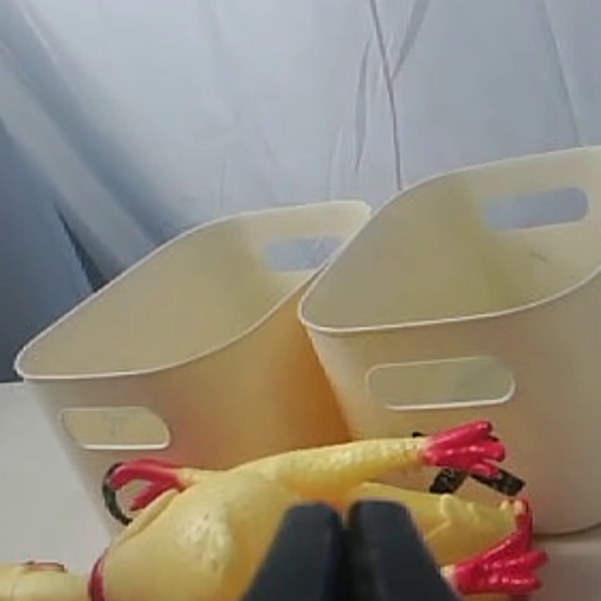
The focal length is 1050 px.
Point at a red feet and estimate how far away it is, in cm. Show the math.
Location: (507, 567)
Edges: (492, 548), (527, 591)
Size in the image = √((527 - 492)² + (591 - 548)²) = 55 px
Actual size ≈ 2.4 cm
Distance = focal length × actual size / size in the image = 1050 × 2.4 / 55 = 45.8 cm
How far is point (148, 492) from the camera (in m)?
0.606
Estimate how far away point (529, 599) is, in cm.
53.1
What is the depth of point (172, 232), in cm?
110.9
